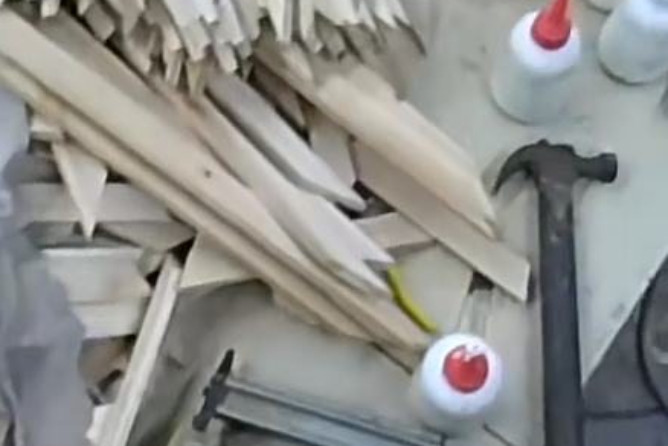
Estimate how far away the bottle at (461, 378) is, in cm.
65.8
